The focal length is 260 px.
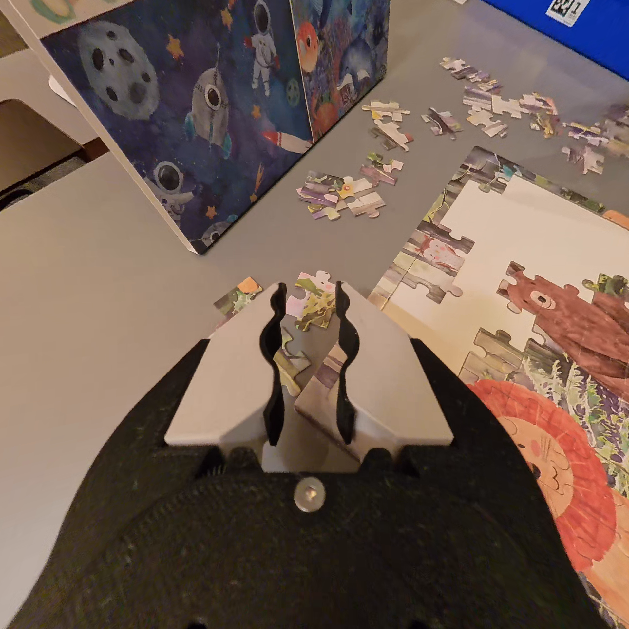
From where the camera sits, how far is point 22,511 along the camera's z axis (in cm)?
12.6

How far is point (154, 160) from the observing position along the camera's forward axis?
13.9 cm

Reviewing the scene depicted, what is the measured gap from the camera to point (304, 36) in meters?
0.188

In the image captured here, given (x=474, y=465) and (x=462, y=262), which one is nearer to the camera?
(x=474, y=465)

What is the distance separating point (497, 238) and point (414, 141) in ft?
0.414

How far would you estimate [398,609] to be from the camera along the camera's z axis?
38 millimetres

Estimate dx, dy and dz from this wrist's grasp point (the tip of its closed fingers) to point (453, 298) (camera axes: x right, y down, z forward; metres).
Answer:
(0.101, 0.003, 0.038)

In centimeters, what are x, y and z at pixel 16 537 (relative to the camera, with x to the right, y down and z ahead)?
(-13.8, 10.3, 12.2)

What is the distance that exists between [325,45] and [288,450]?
11.58 inches

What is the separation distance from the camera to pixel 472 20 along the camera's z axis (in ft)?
1.214

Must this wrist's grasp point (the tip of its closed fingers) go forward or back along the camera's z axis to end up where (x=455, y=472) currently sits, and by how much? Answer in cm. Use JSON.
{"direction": "back", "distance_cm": 9.5}

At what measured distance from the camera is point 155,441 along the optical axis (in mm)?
63

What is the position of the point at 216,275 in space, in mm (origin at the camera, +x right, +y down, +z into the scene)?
(-68, -28, 184)

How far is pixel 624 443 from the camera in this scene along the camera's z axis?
0.521 feet

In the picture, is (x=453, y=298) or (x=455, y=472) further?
(x=453, y=298)

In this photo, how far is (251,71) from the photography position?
0.166 meters

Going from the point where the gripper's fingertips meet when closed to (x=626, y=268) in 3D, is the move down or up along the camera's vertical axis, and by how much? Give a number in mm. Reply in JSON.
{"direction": "up", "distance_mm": 23}

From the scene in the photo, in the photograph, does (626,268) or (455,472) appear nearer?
(455,472)

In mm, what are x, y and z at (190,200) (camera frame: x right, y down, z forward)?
(-77, -71, 164)

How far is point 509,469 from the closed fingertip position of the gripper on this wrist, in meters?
0.115

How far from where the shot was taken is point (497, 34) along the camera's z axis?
1.176ft

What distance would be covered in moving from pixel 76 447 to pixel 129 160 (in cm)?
14.9

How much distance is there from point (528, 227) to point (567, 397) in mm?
139

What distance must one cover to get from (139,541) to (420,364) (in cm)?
7.9

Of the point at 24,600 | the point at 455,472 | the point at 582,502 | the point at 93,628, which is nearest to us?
the point at 93,628

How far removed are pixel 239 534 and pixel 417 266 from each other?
7.63 inches

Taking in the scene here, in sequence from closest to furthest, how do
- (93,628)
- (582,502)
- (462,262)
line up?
(93,628)
(582,502)
(462,262)
